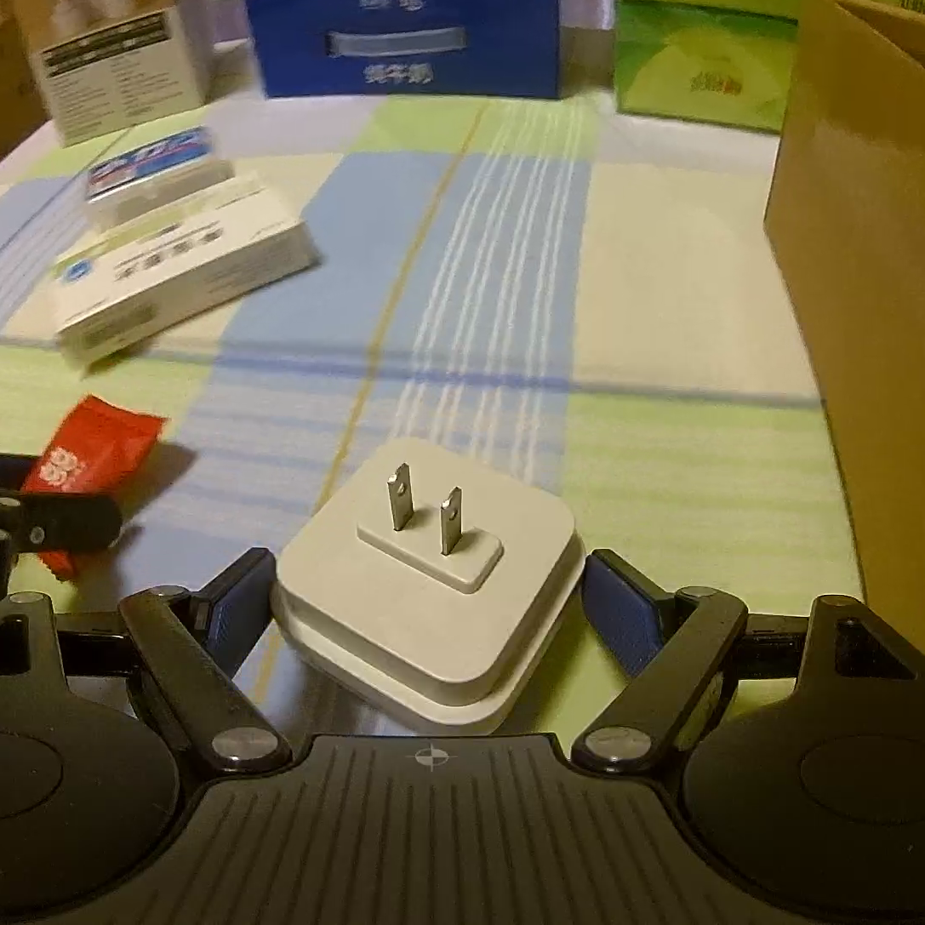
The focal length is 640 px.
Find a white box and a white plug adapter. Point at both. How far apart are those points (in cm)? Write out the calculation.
White box: at (193, 254), depth ≈ 26.1 cm
White plug adapter: at (425, 585), depth ≈ 12.1 cm
Gap across the image ≈ 14.5 cm
Depth gap = 26.1 − 12.1 = 14.0 cm
Distance = √(gap across the image² + depth gap²) = √(14.5² + 14.0²) = 20.2 cm
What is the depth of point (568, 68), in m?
0.422
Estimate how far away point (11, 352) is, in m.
0.273
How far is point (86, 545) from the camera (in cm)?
16.9
